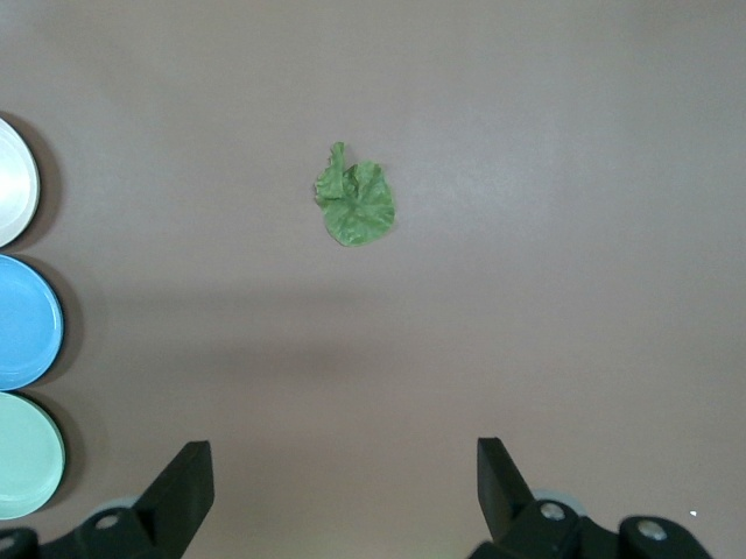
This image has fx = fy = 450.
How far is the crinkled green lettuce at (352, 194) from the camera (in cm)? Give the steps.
Real size ≈ 13.9 cm
Endpoints: (334, 144), (370, 242)
Size in the image = √((370 - 334)² + (242 - 144)²) = 104 px
Distance from the camera = focal length · real size / size in the image = 450 · 13.9 / 104 = 60.1 cm
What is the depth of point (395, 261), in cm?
62.6
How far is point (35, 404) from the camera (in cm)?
64.9
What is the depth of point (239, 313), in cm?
64.1
